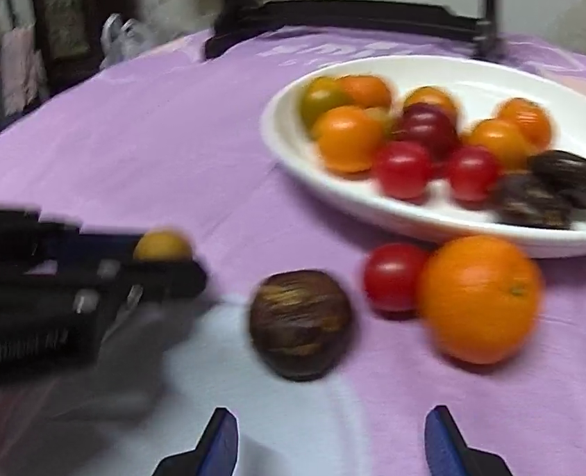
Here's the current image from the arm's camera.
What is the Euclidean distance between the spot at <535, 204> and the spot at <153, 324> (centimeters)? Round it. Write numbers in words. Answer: Eighteen centimetres.
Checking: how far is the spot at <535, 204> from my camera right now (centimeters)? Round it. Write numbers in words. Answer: Seventeen centimetres.
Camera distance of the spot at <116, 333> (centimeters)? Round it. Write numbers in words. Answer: Eighteen centimetres.
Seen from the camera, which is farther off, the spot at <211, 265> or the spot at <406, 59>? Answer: The spot at <406, 59>.
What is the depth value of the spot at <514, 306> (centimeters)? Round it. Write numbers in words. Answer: Twelve centimetres.
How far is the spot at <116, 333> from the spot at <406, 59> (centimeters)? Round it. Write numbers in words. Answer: Thirty centimetres.
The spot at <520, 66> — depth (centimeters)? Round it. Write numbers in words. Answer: Forty centimetres.
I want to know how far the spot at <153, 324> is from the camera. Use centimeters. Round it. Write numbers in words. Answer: Eighteen centimetres.
